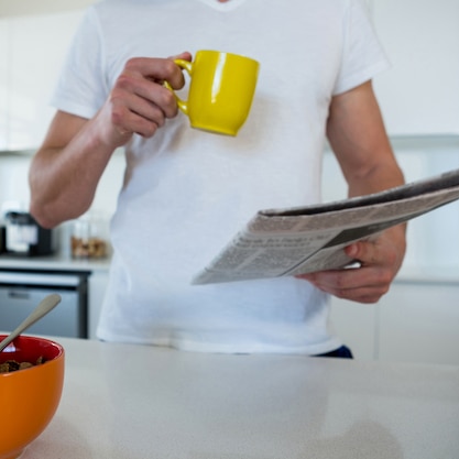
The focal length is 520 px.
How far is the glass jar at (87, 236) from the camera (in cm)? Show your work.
Opposite edges: (89, 213), (89, 258)
Actual span: about 23.3 cm
Apparent span = 258 - 213 = 45 px
Depth = focal length * actual span / apparent span = 520 * 23.3 / 45 = 269.2 cm
